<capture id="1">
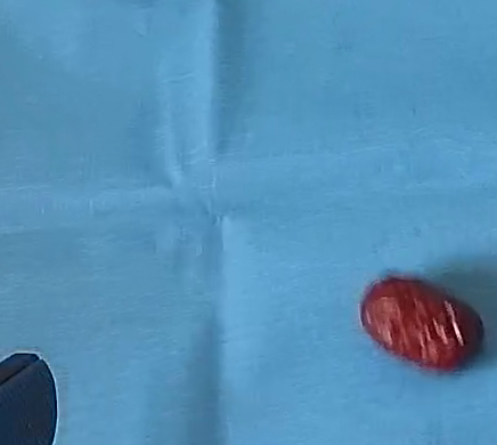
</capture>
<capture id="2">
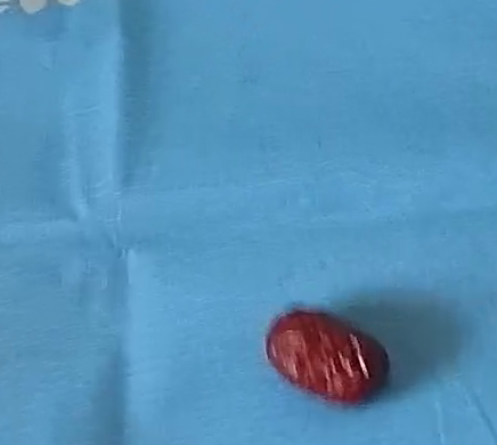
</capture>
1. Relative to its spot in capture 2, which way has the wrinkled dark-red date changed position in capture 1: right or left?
right
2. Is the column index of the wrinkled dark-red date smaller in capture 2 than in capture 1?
yes
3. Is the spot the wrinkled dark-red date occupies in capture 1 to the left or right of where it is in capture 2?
right
